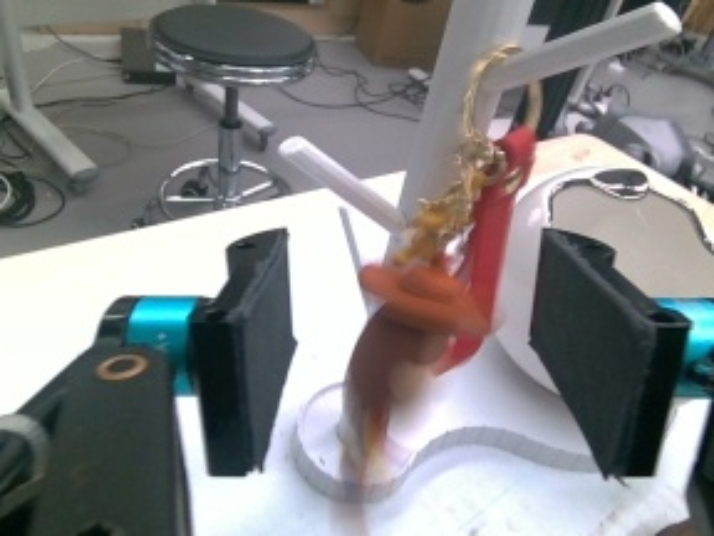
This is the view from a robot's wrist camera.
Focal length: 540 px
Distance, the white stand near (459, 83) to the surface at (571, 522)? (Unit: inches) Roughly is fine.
9
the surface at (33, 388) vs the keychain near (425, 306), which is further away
surface at (33, 388)
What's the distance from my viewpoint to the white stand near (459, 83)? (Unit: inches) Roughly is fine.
6
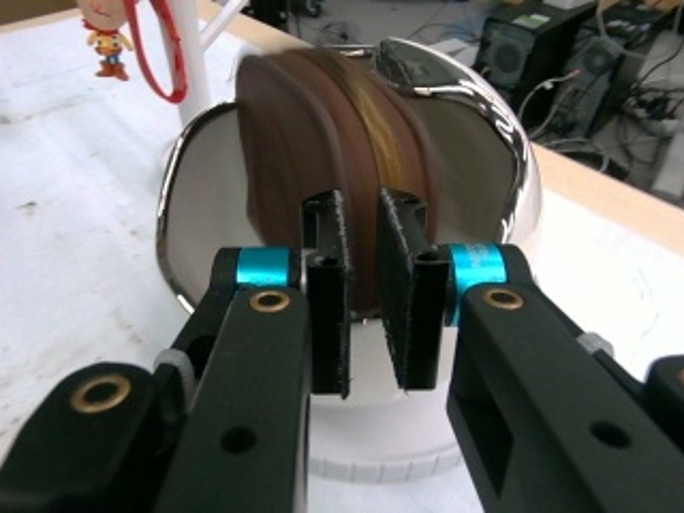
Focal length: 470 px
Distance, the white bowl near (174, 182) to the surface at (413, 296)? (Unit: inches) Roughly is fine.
5
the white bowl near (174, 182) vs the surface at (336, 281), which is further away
white bowl near (174, 182)
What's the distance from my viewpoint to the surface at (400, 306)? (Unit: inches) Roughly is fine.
4
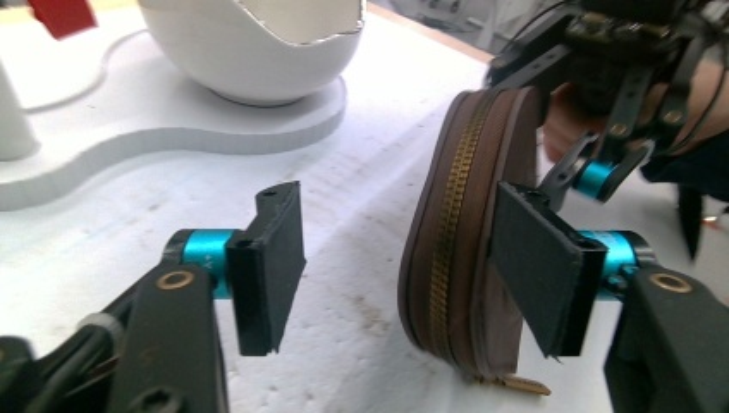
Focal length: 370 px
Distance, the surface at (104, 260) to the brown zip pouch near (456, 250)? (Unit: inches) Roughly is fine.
6
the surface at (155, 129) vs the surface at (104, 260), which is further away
surface at (155, 129)
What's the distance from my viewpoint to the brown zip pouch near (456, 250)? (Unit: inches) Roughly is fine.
5
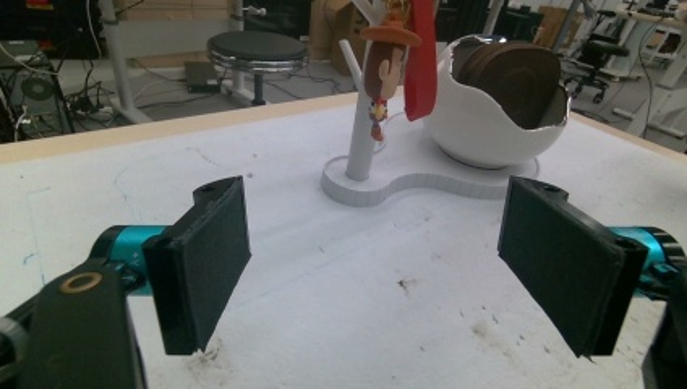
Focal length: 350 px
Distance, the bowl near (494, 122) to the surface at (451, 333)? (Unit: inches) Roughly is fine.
7
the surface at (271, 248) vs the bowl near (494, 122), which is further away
bowl near (494, 122)
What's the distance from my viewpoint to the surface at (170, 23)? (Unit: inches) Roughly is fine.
61
